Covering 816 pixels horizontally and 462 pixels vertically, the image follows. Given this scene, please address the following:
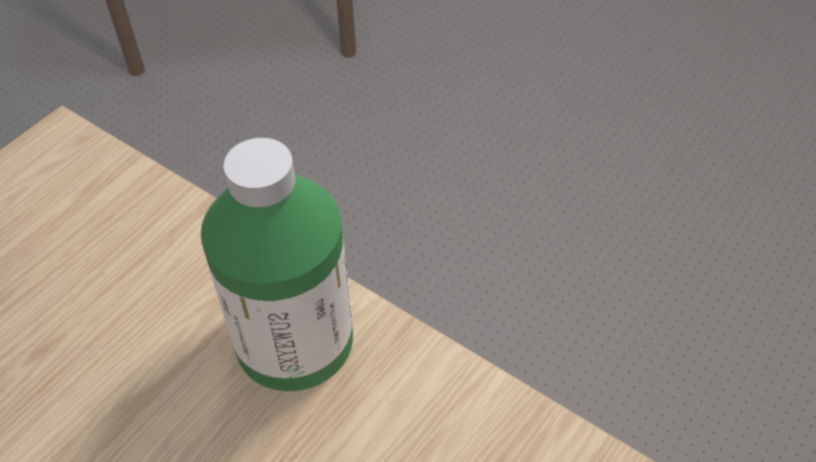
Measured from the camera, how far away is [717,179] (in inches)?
56.53

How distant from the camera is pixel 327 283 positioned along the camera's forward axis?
434mm

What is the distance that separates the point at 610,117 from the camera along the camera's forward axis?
60.04 inches

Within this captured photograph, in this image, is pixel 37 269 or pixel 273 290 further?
pixel 37 269

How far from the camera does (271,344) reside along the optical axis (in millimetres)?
453

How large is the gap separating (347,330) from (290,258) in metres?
0.091

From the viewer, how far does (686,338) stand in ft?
4.110

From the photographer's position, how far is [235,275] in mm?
413

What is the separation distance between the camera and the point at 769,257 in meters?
1.338

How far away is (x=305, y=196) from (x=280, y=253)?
0.095ft

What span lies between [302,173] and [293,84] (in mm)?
215

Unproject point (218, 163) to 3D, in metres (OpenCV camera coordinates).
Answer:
(-0.309, -0.111, 1.469)

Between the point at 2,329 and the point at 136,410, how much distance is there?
0.101 meters

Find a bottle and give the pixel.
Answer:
(279, 269)

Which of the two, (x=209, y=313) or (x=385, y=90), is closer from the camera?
(x=209, y=313)

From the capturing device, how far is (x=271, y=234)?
1.329 feet

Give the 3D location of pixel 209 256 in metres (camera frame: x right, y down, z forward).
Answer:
(-0.093, 0.012, 0.420)

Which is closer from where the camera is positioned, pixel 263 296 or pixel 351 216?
pixel 263 296
